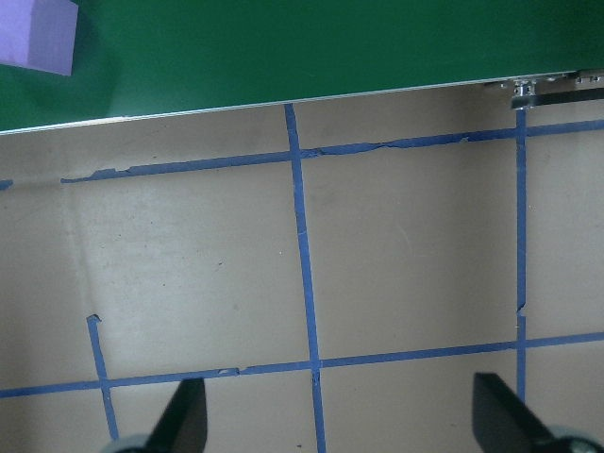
Input: Need the farther of the spot at column 502, row 419 and the spot at column 4, row 293 from the camera.
Options: the spot at column 4, row 293 | the spot at column 502, row 419
Output: the spot at column 4, row 293
Input: How far from the spot at column 502, row 419 is the spot at column 272, row 33?
Options: 34.4 cm | 54.0 cm
Output: 34.4 cm
Input: Which of the spot at column 294, row 234 and the spot at column 272, row 33 is the camera farther from?
Options: the spot at column 272, row 33 | the spot at column 294, row 234
Output: the spot at column 294, row 234
Input: Report the depth value at the spot at column 344, row 69.
Options: 75.8 cm | 37.9 cm | 19.0 cm | 9.5 cm
Output: 37.9 cm
